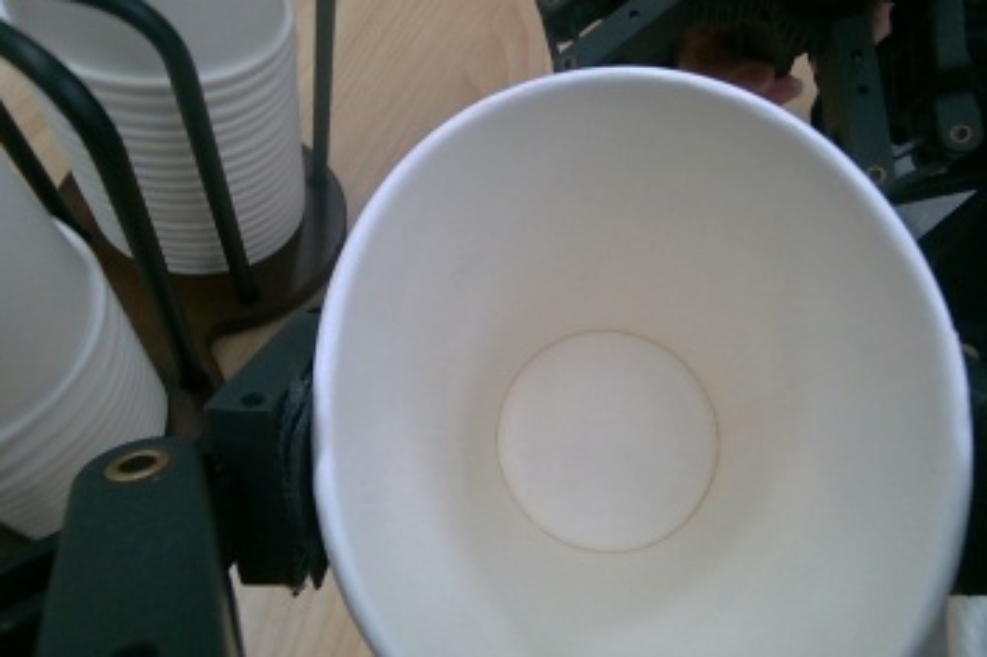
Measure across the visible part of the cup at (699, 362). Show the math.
Physical size ~ 6.9 cm
Endpoints: (317, 362), (960, 362)
Size in the image = 960 - 317 = 643 px
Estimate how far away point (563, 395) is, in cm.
11.3
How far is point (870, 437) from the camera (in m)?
0.071
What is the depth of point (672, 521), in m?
0.099
